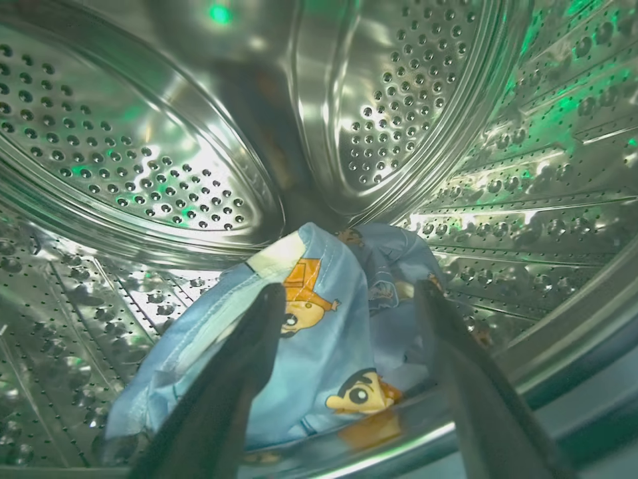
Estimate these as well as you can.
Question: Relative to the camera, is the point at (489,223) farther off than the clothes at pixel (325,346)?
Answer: Yes

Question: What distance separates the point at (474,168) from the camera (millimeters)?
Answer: 275 millimeters

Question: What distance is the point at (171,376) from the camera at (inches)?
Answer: 6.0 inches

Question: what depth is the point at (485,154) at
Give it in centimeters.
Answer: 26.8 centimeters

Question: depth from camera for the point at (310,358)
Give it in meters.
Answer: 0.151 meters

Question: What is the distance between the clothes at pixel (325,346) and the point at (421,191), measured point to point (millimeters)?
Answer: 217 millimeters

